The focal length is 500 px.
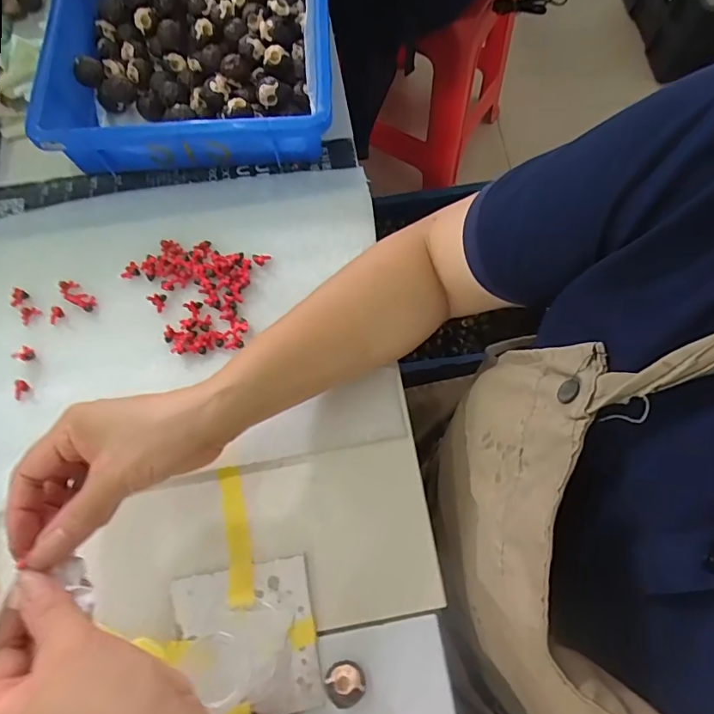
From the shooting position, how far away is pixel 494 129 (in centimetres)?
140.6

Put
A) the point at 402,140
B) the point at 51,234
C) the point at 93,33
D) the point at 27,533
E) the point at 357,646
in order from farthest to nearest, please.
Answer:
the point at 402,140 > the point at 93,33 > the point at 51,234 > the point at 357,646 > the point at 27,533

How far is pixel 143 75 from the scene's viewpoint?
0.46 meters

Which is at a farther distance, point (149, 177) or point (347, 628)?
point (149, 177)

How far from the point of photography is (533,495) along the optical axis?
23.1cm

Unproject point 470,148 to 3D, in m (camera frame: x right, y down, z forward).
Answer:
(0.337, -0.623, 1.432)

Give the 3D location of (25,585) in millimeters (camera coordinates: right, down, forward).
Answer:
(-171, 117, 267)

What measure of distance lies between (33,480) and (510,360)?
28.7 centimetres

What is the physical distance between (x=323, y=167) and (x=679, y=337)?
1.134 feet

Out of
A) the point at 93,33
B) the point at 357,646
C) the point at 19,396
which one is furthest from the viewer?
the point at 93,33

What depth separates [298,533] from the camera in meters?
0.36

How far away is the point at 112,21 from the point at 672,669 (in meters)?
0.65

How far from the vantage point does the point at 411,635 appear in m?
0.34

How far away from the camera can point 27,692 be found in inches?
8.88

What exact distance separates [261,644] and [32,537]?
0.509 ft

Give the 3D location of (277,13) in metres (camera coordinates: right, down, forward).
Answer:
(-0.075, -0.329, 0.459)

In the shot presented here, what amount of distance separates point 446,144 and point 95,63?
3.115 ft

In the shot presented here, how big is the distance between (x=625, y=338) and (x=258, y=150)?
0.34 metres

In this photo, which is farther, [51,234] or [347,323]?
[51,234]

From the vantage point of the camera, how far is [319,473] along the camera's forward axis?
0.37 m

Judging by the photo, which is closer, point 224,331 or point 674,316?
point 674,316

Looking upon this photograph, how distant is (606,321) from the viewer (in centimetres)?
22.9

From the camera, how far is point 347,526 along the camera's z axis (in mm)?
360
